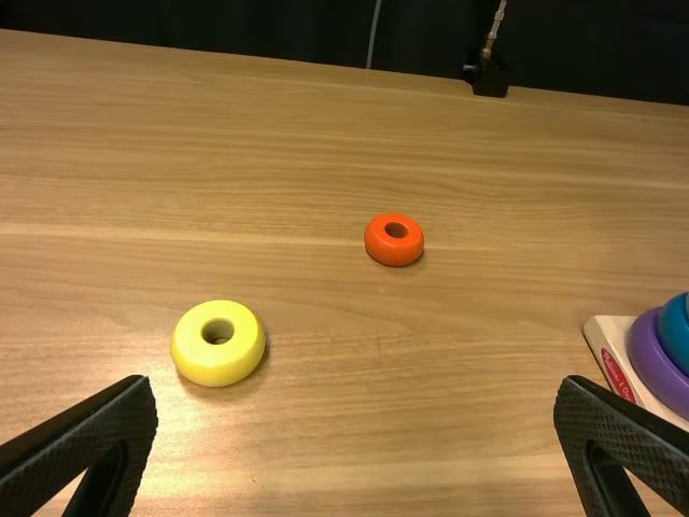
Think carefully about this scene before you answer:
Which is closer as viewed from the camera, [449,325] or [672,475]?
[672,475]

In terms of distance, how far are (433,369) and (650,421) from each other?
0.608ft

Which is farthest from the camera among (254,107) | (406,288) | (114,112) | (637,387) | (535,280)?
(254,107)

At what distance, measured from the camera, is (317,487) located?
0.192m

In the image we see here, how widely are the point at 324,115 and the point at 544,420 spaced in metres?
0.357

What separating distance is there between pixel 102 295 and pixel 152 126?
0.208 meters

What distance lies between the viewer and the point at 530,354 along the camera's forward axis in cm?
26.4

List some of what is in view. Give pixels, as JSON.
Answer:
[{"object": "chunky yellow ring", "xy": [221, 366]}]

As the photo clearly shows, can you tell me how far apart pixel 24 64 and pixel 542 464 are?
593mm

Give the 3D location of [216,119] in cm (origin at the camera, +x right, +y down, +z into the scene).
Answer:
(-13.1, -13.7, 42.0)

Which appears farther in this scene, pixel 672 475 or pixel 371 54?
pixel 371 54

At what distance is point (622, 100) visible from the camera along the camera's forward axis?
24.76 inches

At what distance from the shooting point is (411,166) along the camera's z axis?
40.6cm

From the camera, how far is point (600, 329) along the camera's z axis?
0.263 m

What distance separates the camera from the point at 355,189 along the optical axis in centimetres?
36.6

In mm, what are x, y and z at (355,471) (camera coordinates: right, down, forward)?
(4, 102, 199)

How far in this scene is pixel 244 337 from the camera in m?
0.220

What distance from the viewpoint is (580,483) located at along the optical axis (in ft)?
0.239
